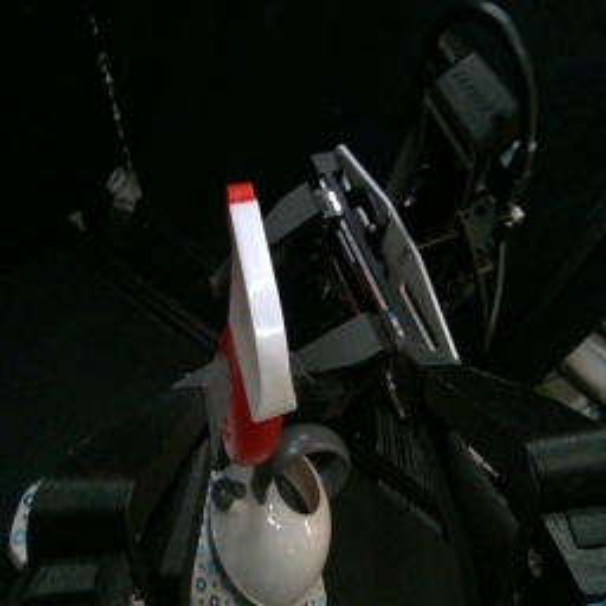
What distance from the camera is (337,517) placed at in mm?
491

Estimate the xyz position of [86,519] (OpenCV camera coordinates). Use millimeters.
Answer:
(-41, 30, 69)

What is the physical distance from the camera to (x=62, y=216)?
0.522 meters

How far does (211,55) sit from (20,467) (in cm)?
51.4

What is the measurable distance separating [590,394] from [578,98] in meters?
0.613

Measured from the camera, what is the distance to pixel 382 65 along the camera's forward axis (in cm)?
57.1

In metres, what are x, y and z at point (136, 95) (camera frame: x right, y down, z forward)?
(-0.267, -0.251, 0.586)

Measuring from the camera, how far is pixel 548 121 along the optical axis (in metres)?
0.600

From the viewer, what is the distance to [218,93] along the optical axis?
622 mm

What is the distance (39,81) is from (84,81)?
7.0cm

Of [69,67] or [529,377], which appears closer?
[69,67]

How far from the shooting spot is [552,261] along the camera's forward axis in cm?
67.9

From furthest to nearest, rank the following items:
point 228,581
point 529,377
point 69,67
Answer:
point 529,377, point 69,67, point 228,581

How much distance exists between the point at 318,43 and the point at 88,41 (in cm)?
31.8

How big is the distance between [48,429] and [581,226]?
2.688 ft

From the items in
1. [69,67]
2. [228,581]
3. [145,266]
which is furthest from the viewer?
[145,266]

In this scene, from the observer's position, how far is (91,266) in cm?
52.0

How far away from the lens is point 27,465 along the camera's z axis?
1.068 ft

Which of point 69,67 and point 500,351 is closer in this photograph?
point 69,67

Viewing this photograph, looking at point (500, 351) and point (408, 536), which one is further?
point (500, 351)

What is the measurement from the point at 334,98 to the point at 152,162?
335 millimetres

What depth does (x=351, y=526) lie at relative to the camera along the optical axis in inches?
19.45

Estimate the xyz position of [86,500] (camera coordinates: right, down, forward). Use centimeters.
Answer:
(-4.1, 2.8, 7.0)
